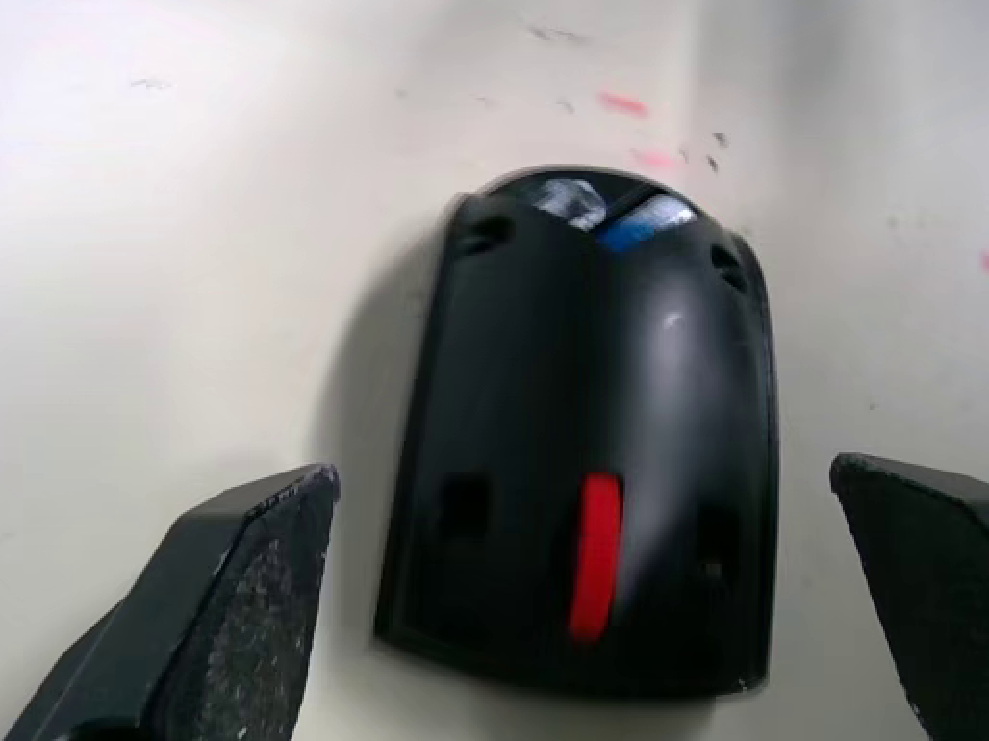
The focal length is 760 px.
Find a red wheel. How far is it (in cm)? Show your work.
Pixel: (597, 555)
Edges: (589, 642), (604, 473)
Size in pixels = sqrt((604 - 589)^2 + (642 - 473)^2) = 170 px
Physical size ≈ 2.4 cm
Distance = focal length * physical size / size in pixels = 760 * 2.4 / 170 = 10.7 cm
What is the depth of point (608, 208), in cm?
14.2
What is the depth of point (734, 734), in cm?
11.8
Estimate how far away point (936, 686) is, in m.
0.079
